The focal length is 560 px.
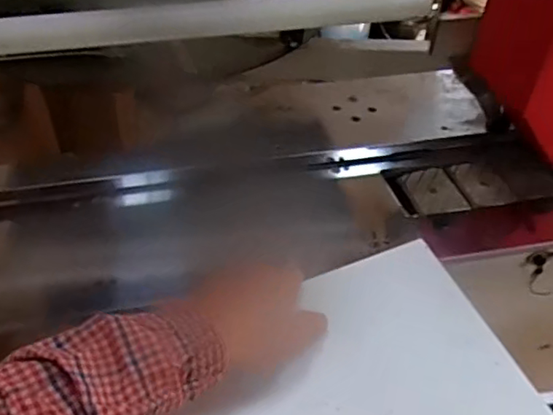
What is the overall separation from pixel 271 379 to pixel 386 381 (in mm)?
92

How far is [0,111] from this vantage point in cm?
87.2

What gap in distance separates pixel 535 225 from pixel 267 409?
443 mm

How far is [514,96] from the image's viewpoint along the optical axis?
0.662m

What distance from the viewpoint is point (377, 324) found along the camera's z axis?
49.2 centimetres

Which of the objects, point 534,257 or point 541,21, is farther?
point 534,257

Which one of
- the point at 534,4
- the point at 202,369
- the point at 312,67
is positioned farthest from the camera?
the point at 312,67

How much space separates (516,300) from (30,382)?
2.121ft

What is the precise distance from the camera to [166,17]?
0.560 meters

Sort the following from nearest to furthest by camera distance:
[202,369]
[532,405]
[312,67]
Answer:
1. [202,369]
2. [532,405]
3. [312,67]

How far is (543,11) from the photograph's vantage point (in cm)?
59.6

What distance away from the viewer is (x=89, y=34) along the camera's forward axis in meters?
0.559

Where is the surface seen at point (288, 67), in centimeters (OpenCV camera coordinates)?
(2.3, -27.1, 107.2)

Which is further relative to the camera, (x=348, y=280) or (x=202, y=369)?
(x=348, y=280)

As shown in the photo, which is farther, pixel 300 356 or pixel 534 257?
pixel 534 257

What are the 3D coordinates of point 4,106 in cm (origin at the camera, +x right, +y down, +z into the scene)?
(-44.4, -16.3, 87.3)

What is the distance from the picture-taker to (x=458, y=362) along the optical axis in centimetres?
48.1

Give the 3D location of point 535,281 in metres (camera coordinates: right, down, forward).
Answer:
(0.339, 0.096, 0.775)

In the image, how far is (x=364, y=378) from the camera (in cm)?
47.0

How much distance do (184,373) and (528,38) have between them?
0.510m

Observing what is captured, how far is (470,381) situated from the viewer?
1.551 feet

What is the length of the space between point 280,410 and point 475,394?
15.5cm

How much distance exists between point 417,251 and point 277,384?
0.615ft
